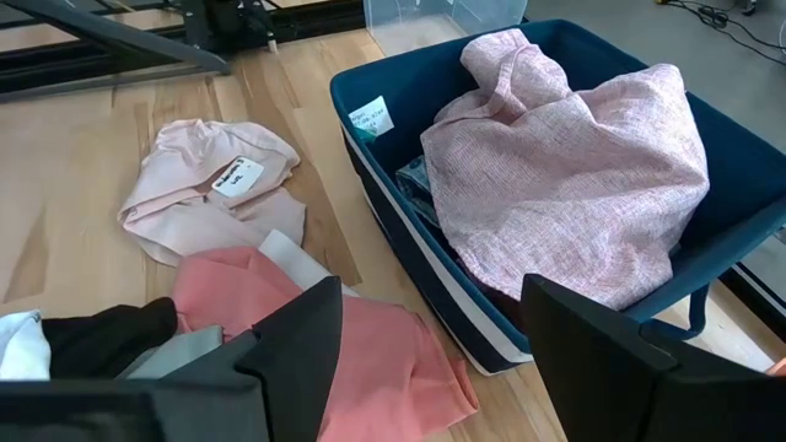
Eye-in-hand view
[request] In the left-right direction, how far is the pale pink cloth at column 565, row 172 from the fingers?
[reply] For the pale pink cloth at column 565, row 172: 11 centimetres right.
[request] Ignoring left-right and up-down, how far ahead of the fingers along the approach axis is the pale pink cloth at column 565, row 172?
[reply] 20 centimetres.
